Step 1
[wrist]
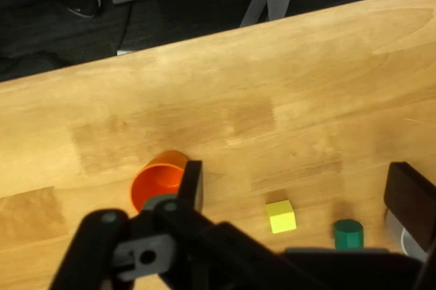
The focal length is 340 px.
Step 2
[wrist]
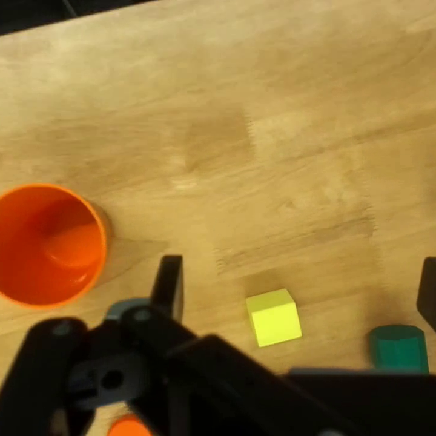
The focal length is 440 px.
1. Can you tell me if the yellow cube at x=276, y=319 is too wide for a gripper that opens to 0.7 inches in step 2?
yes
